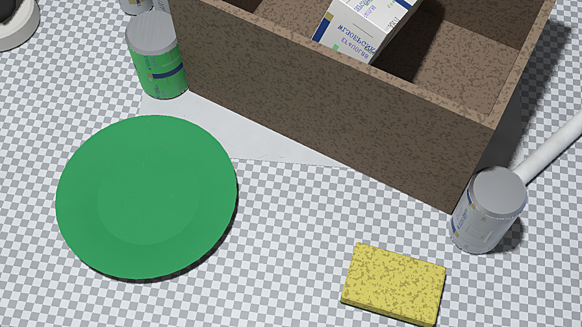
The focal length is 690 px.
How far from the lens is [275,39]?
766 mm

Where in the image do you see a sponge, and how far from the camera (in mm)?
(393, 285), 825 mm

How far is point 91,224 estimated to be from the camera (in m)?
0.880

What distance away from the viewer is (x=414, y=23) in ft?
3.396

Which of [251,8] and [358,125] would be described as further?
[251,8]

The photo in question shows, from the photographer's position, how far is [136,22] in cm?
90.1

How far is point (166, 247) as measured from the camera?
2.844ft

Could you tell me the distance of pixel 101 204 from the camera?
0.898 metres

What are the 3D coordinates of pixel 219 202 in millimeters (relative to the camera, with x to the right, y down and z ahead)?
(-92, 50, 890)

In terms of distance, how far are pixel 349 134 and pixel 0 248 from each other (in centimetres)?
46.3

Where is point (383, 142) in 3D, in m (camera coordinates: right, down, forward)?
(0.111, -0.025, 0.830)

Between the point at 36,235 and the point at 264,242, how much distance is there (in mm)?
292

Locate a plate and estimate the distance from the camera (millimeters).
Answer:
(145, 196), 903 millimeters

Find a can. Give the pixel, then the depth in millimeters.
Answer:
[487,209], 769 millimeters

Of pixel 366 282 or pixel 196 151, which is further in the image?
pixel 196 151

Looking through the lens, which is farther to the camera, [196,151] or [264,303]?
[196,151]

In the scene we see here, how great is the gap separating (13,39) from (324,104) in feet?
1.598

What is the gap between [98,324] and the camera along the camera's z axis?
0.832m

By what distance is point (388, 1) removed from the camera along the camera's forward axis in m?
0.809

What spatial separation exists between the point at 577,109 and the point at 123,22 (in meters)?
0.671
